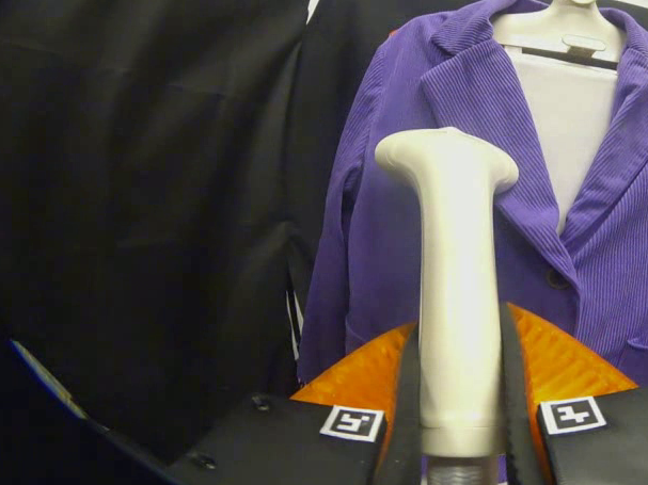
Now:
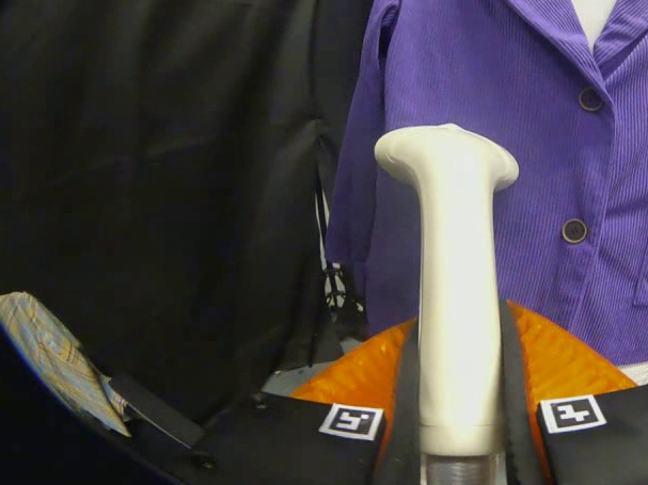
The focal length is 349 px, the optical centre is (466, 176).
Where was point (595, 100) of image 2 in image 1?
[561, 281]
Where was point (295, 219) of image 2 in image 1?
[265, 316]
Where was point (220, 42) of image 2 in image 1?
[191, 136]
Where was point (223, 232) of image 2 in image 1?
[195, 326]
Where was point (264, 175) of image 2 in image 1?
[234, 273]
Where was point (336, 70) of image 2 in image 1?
[308, 169]
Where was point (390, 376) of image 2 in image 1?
on the gripper
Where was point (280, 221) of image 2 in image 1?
[250, 317]
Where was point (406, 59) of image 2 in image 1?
[369, 232]
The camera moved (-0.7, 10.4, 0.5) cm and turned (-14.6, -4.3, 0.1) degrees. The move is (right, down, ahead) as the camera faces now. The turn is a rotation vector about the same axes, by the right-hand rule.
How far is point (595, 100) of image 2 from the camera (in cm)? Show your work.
Same point in image 1: (561, 281)
Lens distortion: too large to triangulate
Depth by eye ≈ 28.2 cm
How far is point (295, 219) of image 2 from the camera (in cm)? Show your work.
Same point in image 1: (265, 316)
Lens distortion: too large to triangulate
Depth by eye ≈ 104.5 cm
